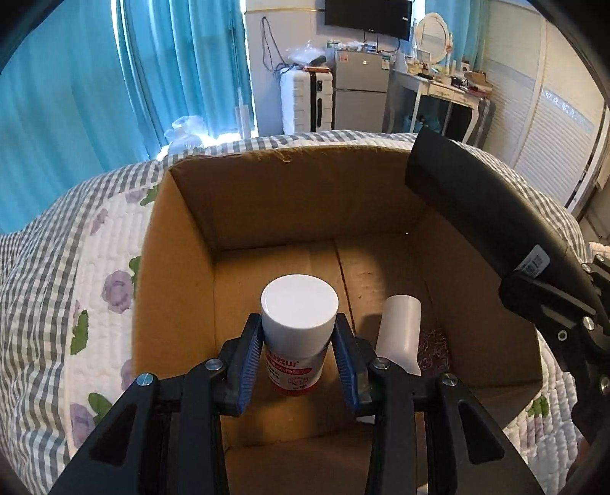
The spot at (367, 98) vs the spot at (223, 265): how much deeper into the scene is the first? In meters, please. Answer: 1.082 meters.
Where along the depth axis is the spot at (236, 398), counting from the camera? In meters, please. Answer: 0.065 meters.
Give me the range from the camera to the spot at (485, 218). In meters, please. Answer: 0.075 meters.
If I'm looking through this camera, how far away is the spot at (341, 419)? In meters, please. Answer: 0.151 meters.
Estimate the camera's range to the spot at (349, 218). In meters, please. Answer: 0.197 meters.
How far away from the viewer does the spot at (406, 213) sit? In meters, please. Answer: 0.199 meters.
